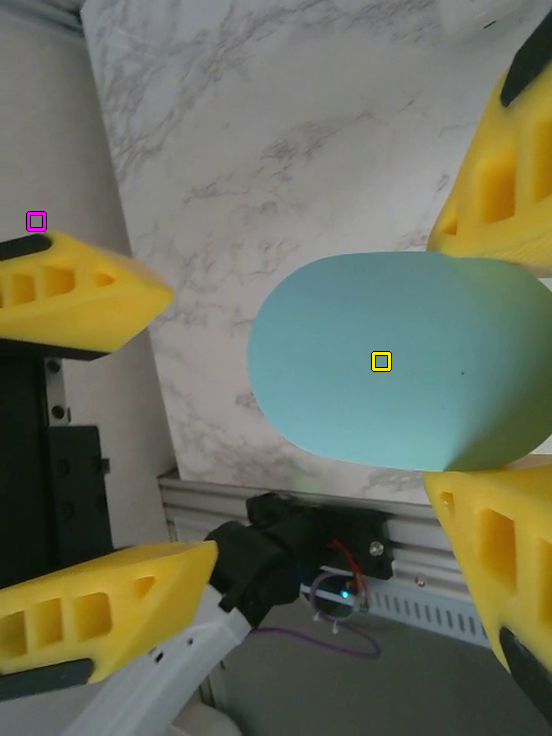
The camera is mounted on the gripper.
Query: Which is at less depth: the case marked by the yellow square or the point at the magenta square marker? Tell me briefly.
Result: The case marked by the yellow square, it seems.
